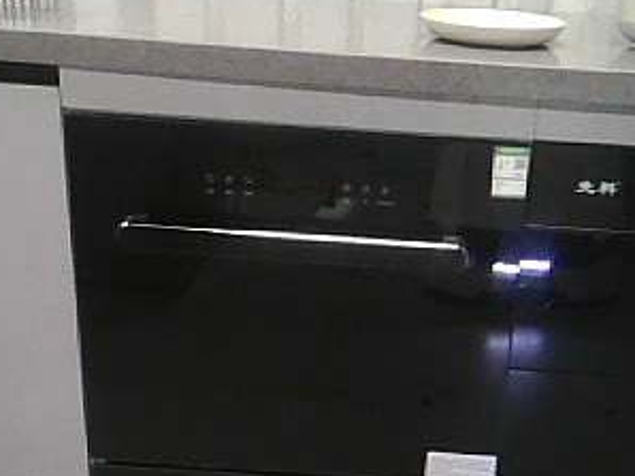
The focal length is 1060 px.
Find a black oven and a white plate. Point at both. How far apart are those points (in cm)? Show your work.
Black oven: at (572, 353), depth ≈ 141.4 cm
White plate: at (499, 28), depth ≈ 133.2 cm
Offset across the image ≈ 41.9 cm
Depth offset = 141.4 - 133.2 = 8.2 cm
Straight-line distance = sqrt(offset across the image^2 + depth offset^2) = sqrt(41.9^2 + 8.2^2) = 42.7 cm
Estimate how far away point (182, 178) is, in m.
1.332
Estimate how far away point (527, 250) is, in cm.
135.5
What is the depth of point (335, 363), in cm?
143.3
